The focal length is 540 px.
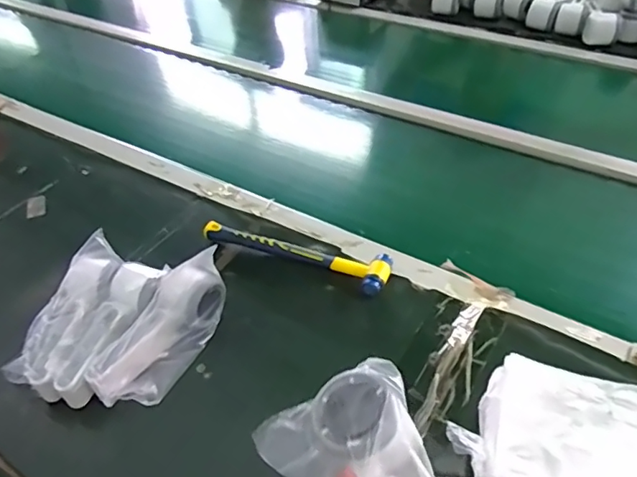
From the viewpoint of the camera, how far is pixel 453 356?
0.557 meters

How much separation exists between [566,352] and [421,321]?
148mm

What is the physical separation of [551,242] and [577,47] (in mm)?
403

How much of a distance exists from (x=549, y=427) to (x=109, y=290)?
45.6 centimetres

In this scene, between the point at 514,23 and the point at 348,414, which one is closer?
the point at 348,414

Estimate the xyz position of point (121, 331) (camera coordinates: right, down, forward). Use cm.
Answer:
(-20.5, 9.8, 55.2)

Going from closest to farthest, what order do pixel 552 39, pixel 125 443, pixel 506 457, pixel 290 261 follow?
pixel 506 457
pixel 125 443
pixel 290 261
pixel 552 39

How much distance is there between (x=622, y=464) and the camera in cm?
42.2

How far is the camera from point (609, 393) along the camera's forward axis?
45.5 centimetres

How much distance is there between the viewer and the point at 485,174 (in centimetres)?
109.3

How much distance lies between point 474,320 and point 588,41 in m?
0.763

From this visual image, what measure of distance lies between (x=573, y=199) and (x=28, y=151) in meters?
0.941

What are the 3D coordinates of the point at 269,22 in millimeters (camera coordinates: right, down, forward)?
(-168, -733, 1852)

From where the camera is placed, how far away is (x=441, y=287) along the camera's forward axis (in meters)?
0.635

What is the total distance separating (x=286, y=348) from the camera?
0.585 meters

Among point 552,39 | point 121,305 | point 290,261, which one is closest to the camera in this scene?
point 121,305

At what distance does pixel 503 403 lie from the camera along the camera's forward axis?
1.503 feet

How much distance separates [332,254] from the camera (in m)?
0.669

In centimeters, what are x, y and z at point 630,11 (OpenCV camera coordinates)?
(59.9, -43.5, 106.0)

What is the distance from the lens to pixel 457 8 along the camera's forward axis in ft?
3.991

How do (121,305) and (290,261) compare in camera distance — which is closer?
(121,305)

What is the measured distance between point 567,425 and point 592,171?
589mm

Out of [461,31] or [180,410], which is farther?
[461,31]
